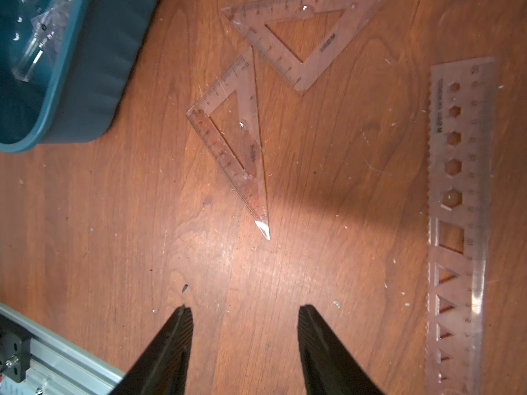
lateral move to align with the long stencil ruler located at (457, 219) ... Right 13.4 centimetres
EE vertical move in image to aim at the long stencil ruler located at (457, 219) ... Up
